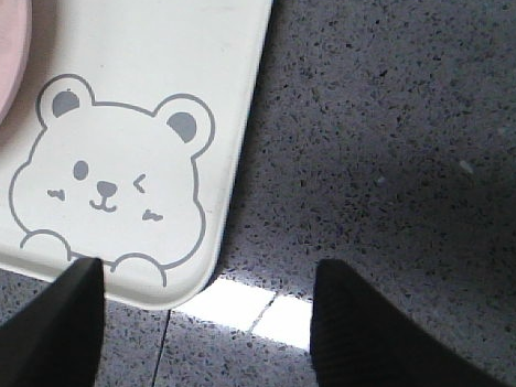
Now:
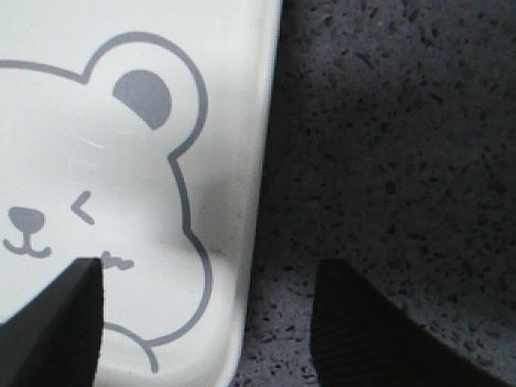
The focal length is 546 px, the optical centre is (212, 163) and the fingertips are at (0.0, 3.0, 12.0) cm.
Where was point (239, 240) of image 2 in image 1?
[222, 206]
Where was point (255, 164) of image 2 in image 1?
[235, 165]
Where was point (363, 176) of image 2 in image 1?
[290, 176]
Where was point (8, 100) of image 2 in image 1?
[110, 123]
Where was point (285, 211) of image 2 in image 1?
[248, 193]
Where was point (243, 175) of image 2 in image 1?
[229, 169]
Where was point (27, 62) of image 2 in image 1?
[125, 104]
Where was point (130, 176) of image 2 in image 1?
[168, 167]
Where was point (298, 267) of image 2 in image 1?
[252, 226]
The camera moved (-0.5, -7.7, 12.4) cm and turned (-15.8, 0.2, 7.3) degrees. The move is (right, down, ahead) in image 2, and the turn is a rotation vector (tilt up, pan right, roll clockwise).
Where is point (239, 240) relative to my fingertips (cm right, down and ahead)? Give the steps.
Same point in image 1: (222, 206)
Lens distortion: small
Corrected for the turn = (222, 206) rotated by (15.8, -0.2, -7.3) degrees = (216, 53)
Shift in y = 53 − 240 = -187 px
Pixels from centre = 53 − 163 = -110 px
Depth = (focal length × move down − pixels from centre × move ahead) ÷ shift = (546 × (-7.7) − (-110) × 12.4) ÷ (-187) = (-4204.2 − (-1364)) ÷ (-187) = -2840.2 ÷ (-187) = 15.2 cm
Right of the camera = (x − centre x) × depth ÷ focal length = (239 − 212) × 15.2 ÷ 546 = 0.8 cm
Down from the camera = (y − centre y) × depth ÷ focal length = (240 − 163) × 15.2 ÷ 546 = 2.1 cm
Offset = (right, down, depth) − fingertips = (0.8, 2.1, 15.2) − (0.0, 3.0, 12.0) = (0.8, -0.9, 3.2) cm
Between the fingers? no
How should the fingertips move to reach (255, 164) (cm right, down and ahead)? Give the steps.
Same point in image 1: (235, 165)
Lens distortion: small
Corrected for the turn = (235, 165) rotated by (15.8, -0.2, -7.3) degrees = (224, 8)
Shift in y = 8 − 164 = -156 px
Pixels from centre = 8 − 163 = -155 px
Depth = (focal length × move down − pixels from centre × move ahead) ÷ shift = (546 × (-7.7) − (-155) × 12.4) ÷ (-156) = (-4204.2 − (-1922)) ÷ (-156) = -2282.2 ÷ (-156) = 14.6 cm
Right of the camera = (x − centre x) × depth ÷ focal length = (255 − 212) × 14.6 ÷ 546 = 1.1 cm
Down from the camera = (y − centre y) × depth ÷ focal length = (164 − 163) × 14.6 ÷ 546 = 0.0 cm
Offset = (right, down, depth) − fingertips = (1.1, 0.0, 14.6) − (0.0, 3.0, 12.0) = (1.1, -3.0, 2.6) cm
Between the fingers? no
